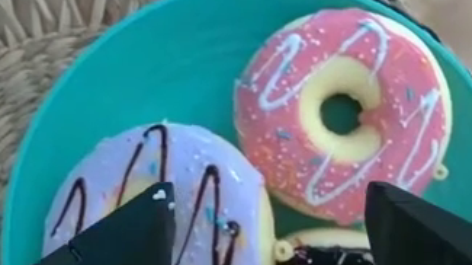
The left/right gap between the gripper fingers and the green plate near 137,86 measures 5.0 centimeters left.
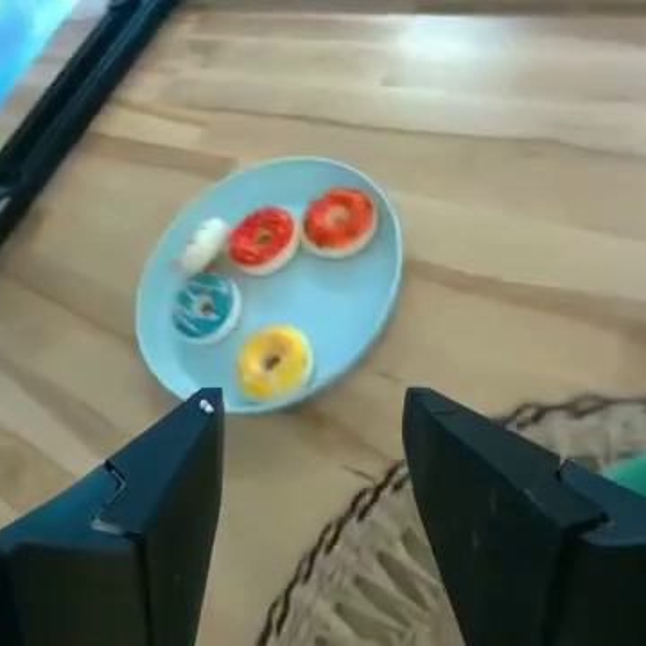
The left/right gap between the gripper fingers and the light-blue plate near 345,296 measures 3.5 centimeters right.
